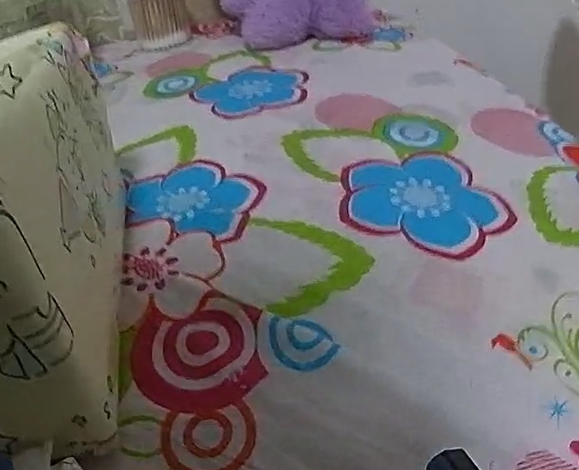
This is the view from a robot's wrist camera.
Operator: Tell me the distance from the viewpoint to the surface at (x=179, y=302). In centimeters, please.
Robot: approx. 19.6 centimeters
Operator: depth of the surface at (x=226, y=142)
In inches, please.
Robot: approx. 11.7 inches
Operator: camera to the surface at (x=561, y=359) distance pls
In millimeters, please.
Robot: approx. 160 millimeters
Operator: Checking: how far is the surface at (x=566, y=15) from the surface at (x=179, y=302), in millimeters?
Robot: approx. 706 millimeters
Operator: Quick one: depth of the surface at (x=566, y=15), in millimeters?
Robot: approx. 629 millimeters
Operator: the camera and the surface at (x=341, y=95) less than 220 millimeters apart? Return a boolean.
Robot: false
